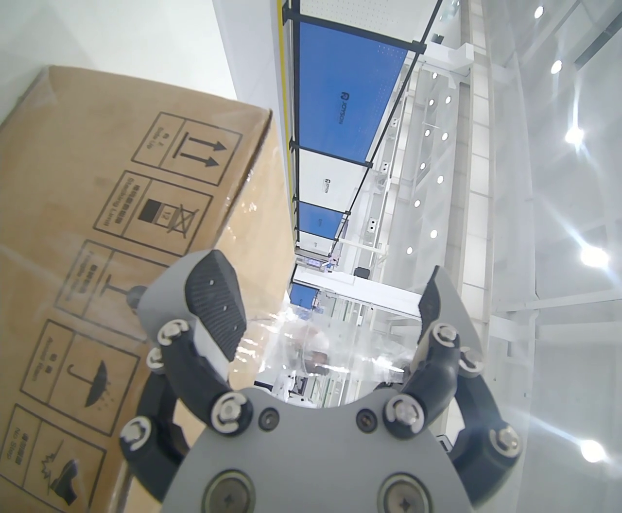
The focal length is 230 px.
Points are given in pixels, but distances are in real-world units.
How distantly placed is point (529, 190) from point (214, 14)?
564.1 centimetres

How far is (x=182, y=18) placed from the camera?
0.724 ft

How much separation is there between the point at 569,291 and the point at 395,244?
12.263ft

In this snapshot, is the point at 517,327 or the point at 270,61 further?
the point at 517,327

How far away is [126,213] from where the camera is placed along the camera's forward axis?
3.97 inches

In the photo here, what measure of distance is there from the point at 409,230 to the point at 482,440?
6.949 meters

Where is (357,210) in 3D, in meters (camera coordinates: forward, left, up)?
(6.473, -1.162, 1.282)

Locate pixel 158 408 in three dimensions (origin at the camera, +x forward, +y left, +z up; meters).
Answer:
(0.071, 0.051, -0.049)

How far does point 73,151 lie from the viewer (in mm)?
102

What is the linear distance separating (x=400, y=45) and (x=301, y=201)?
2645 mm

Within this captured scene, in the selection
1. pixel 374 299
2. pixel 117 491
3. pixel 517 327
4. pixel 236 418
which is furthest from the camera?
pixel 374 299

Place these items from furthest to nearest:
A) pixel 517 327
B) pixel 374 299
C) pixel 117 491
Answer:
pixel 374 299, pixel 517 327, pixel 117 491

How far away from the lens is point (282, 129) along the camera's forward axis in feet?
8.385

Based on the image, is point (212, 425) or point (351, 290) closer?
point (212, 425)

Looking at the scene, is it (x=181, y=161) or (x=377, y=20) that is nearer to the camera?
(x=181, y=161)

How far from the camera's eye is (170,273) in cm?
8.6

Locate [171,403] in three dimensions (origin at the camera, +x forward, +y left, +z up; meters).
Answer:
(0.076, 0.050, -0.051)

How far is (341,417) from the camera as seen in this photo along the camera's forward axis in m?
0.059

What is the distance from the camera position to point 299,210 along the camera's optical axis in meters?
4.373

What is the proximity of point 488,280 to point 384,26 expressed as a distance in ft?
15.037

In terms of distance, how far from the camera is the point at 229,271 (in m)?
0.107

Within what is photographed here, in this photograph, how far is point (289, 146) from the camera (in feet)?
9.951

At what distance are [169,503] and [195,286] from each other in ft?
0.199
